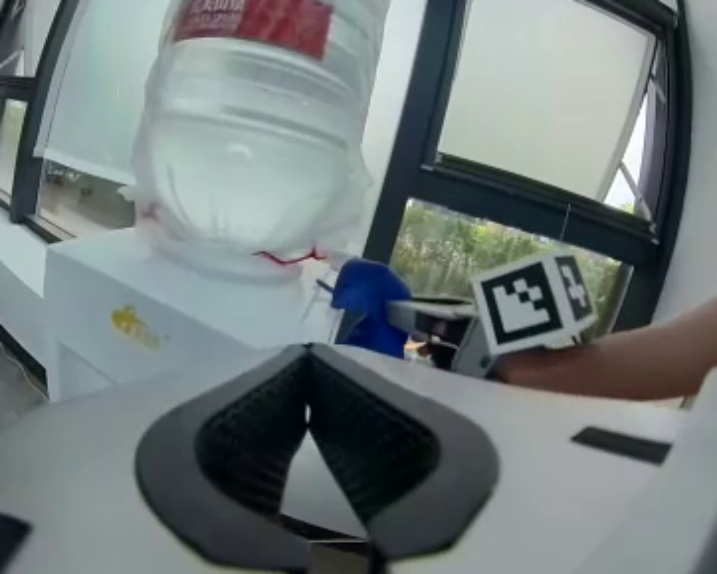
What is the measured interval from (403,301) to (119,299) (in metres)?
0.280

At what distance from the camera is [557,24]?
2.259 ft

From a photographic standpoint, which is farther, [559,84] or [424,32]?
[559,84]

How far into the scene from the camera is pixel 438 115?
0.715 meters

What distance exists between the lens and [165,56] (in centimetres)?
18.5

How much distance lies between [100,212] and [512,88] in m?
1.665

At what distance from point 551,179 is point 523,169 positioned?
9.5 centimetres

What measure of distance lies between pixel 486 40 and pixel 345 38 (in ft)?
2.747

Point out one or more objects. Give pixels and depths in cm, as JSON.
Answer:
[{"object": "bottle", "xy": [260, 70], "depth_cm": 18.9}, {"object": "cloth", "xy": [371, 299], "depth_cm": 34.0}]

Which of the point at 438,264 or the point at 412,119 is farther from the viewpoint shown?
the point at 438,264

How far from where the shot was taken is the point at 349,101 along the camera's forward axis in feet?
0.814

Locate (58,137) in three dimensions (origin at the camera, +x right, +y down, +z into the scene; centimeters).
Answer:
(-141.5, -61.7, 86.2)

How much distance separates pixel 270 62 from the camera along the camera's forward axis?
0.188 m

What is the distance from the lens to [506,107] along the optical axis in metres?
0.743

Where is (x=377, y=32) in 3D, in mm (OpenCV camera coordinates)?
(30, -262, 243)

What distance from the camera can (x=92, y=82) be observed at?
2.557 feet

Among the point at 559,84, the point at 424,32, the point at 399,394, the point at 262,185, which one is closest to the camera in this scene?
the point at 399,394

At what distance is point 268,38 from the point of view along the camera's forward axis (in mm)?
179
